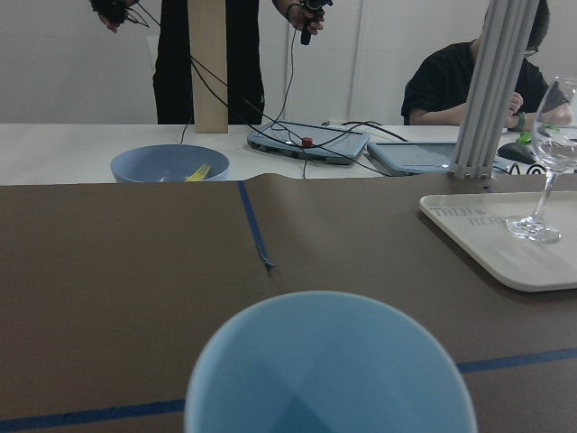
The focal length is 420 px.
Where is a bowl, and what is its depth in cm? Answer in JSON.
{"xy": [159, 162], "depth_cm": 77.6}
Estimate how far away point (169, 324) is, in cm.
36.4
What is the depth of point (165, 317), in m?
0.371
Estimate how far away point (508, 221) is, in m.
0.577
